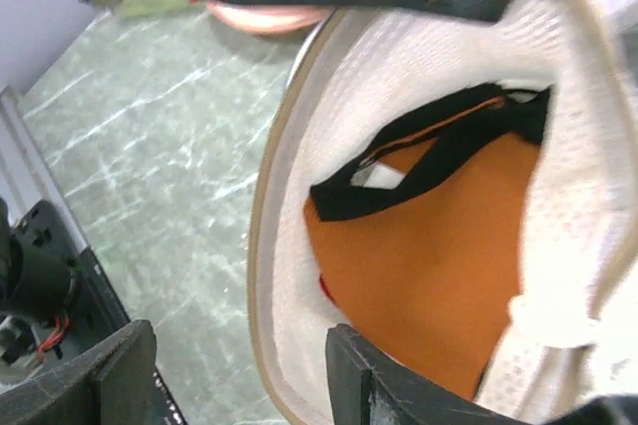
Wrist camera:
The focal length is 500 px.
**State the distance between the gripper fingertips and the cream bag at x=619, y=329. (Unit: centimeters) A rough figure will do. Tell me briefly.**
The cream bag at x=619, y=329 lies roughly 13 centimeters from the fingertips.

